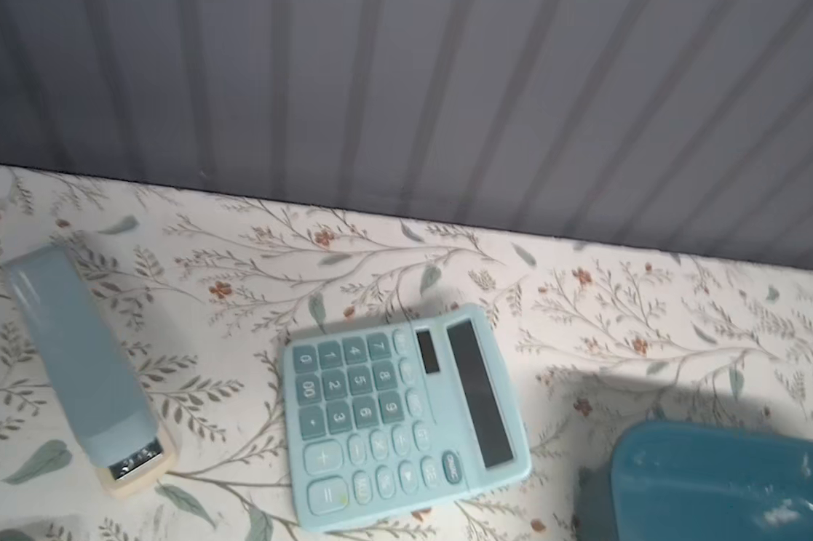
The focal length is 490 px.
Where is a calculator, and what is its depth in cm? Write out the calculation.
Pixel: (405, 425)
Opposite edges: (288, 441), (514, 395)
Span in pixels = sqrt((514 - 288)^2 + (441 - 395)^2) = 231 px
Physical span ≈ 14.6 cm
Distance = focal length * physical span / span in pixels = 490 * 14.6 / 231 = 31.0 cm
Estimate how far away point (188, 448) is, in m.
0.30
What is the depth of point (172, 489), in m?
0.29
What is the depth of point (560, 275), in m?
0.45
